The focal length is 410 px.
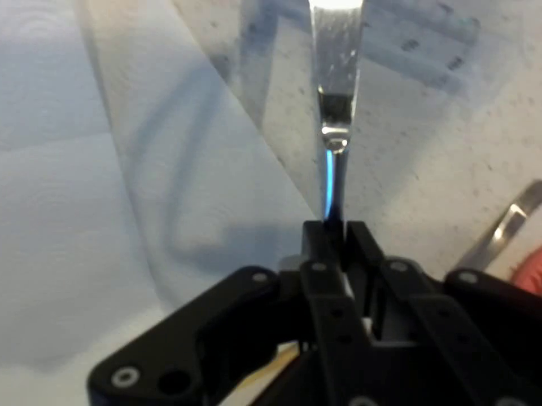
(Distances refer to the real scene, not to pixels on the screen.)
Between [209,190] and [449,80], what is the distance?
155 mm

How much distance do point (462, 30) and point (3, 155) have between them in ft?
0.80

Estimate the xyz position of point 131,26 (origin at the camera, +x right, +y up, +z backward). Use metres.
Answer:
(-0.072, 0.091, -0.211)

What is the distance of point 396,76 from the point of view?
0.24 m

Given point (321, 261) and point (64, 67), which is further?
point (64, 67)

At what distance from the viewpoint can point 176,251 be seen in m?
0.27

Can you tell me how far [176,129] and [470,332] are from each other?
18.7cm

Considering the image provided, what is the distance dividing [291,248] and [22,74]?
183 mm

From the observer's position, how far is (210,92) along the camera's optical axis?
9.05 inches

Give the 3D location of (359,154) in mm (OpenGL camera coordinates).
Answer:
(54, 30, -256)

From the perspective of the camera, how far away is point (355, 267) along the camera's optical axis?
0.15 m

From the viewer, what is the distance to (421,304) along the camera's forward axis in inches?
3.98

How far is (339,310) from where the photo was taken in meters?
0.10

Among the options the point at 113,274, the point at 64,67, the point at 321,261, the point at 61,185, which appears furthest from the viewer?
the point at 113,274

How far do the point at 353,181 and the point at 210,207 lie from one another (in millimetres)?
92

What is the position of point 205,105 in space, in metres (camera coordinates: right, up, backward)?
(-0.037, 0.055, -0.232)

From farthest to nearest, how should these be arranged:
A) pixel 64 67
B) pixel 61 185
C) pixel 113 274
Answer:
pixel 113 274 → pixel 61 185 → pixel 64 67

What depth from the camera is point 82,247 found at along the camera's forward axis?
0.834ft

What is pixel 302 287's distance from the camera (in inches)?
4.58

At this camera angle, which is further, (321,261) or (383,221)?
(383,221)

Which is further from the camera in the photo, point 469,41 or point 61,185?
point 61,185

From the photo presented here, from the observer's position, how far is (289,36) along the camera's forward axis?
224 millimetres

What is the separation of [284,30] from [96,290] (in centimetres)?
19.8
